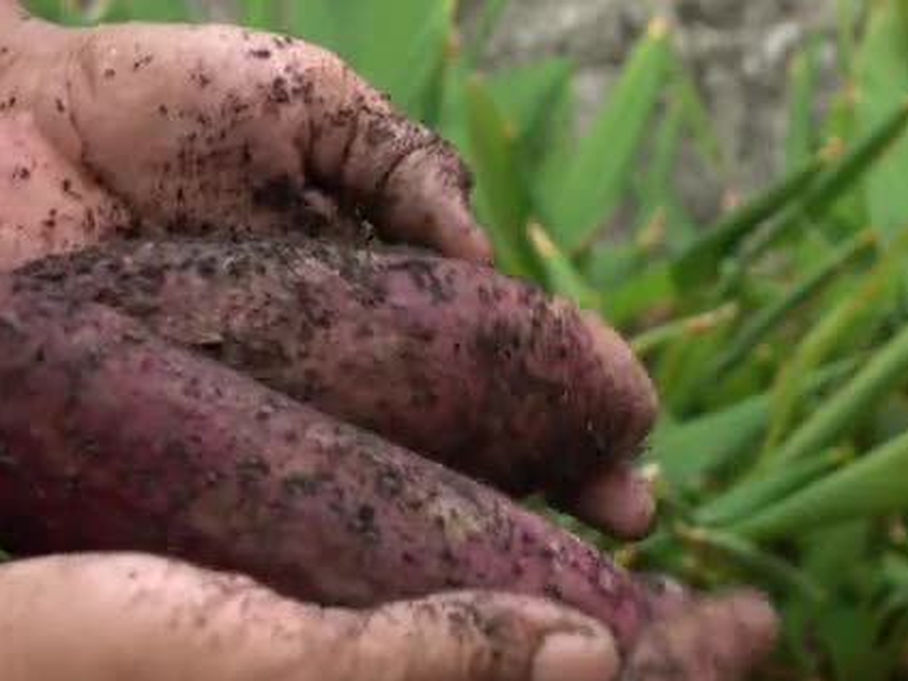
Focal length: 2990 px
How long is the sweet potato seen at <393, 346> in actual size?
a) 0.245m b) 0.140m c) 0.430m

b)

Depth of the sweet potato seen at <393, 346> from the viewer?
a) 0.386m b) 0.229m c) 0.649m

c)

